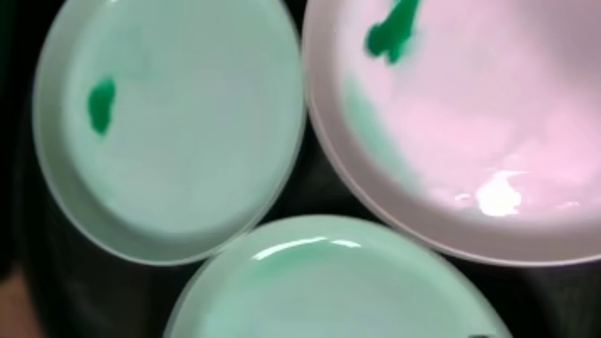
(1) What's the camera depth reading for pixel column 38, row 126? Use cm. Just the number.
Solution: 33.7
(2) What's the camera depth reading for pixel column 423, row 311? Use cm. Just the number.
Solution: 25.5
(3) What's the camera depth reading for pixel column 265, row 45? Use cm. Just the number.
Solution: 29.9
